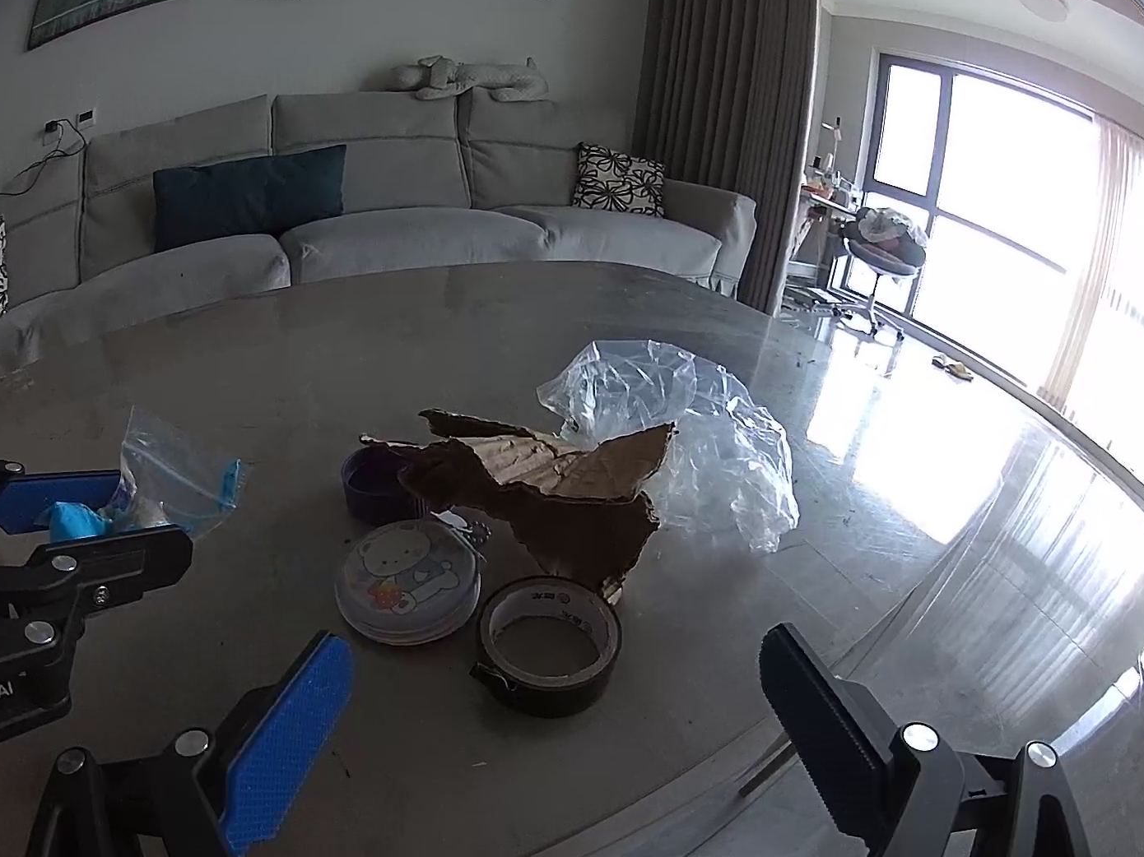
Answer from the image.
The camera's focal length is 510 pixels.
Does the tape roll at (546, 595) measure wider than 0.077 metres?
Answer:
No.
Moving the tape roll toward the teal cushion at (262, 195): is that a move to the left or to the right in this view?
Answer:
Left.
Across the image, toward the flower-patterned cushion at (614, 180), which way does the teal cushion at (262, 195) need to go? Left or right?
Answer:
Right.
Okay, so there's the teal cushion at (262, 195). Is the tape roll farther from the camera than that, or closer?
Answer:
Closer.
